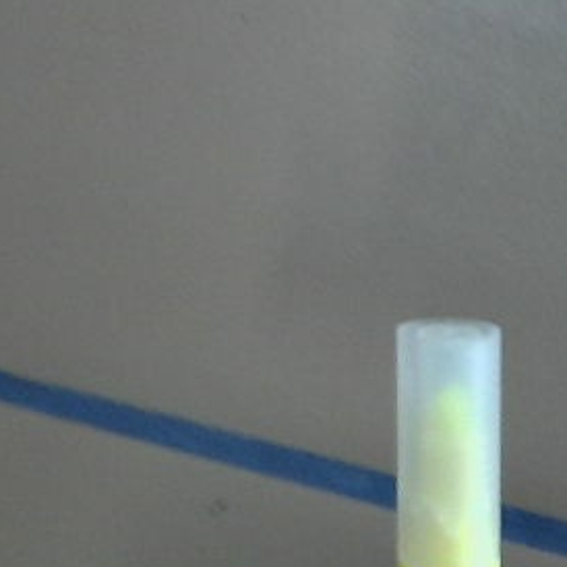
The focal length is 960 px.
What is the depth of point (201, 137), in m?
0.32
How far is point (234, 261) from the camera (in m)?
0.31
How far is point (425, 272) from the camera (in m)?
0.30
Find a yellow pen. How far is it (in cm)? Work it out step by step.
Position in the image: (450, 361)
Edges: (398, 498), (499, 498)
Size in pixels = 499 − 398 = 101 px
True size ≈ 1.5 cm
Distance = focal length × true size ÷ size in pixels = 960 × 1.5 ÷ 101 = 14.3 cm
